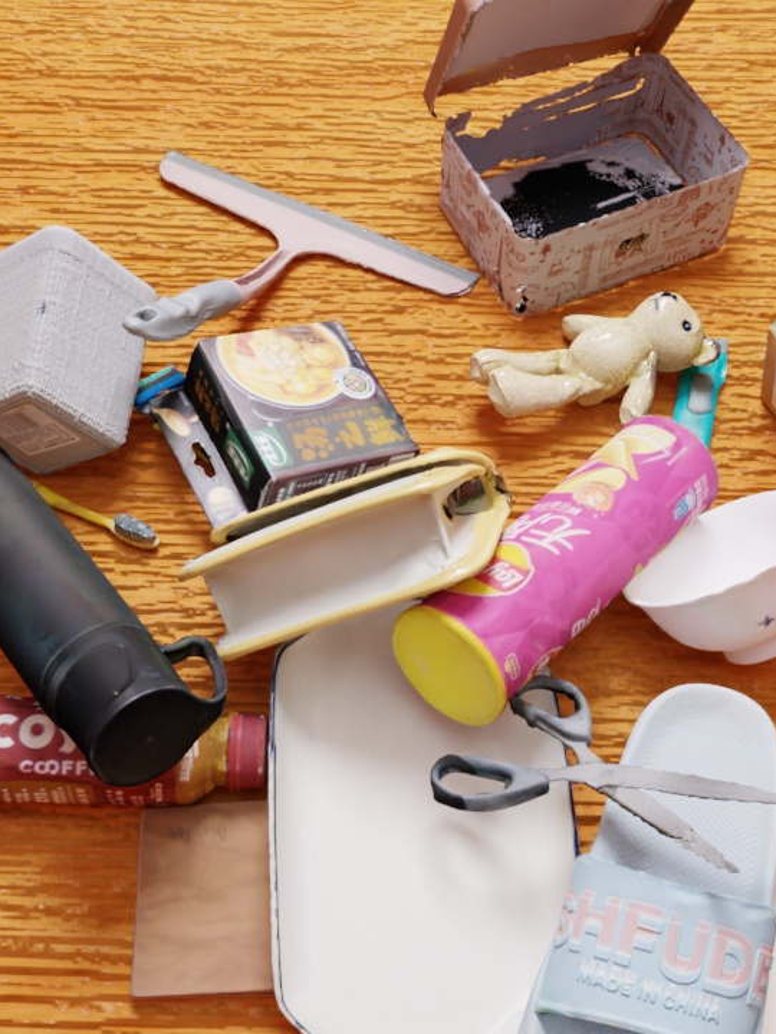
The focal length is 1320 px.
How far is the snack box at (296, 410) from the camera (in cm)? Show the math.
Edges: (169, 444), (373, 373)
Actual span across the line of sight ≈ 13.1 cm
Apparent span = √((373 - 169)² + (444 - 373)²) = 216 px
Depth = focal length × actual span / apparent span = 1320 × 13.1 / 216 = 80.1 cm
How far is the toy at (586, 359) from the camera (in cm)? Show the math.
Edges: (490, 398), (714, 342)
Actual span across the line of sight ≈ 14.6 cm
Apparent span = √((714 - 490)² + (398 - 342)²) = 231 px
Depth = focal length × actual span / apparent span = 1320 × 14.6 / 231 = 83.4 cm
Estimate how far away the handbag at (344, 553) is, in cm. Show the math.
Edges: (182, 579), (498, 474)
Actual span across the line of sight ≈ 18.5 cm
Apparent span = √((498 - 182)² + (579 - 474)²) = 333 px
Depth = focal length × actual span / apparent span = 1320 × 18.5 / 333 = 73.3 cm
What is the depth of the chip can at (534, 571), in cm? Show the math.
Edges: (419, 694), (687, 429)
Actual span across the line of sight ≈ 20.6 cm
Apparent span = √((687 - 419)² + (694 - 429)²) = 377 px
Depth = focal length × actual span / apparent span = 1320 × 20.6 / 377 = 72.1 cm
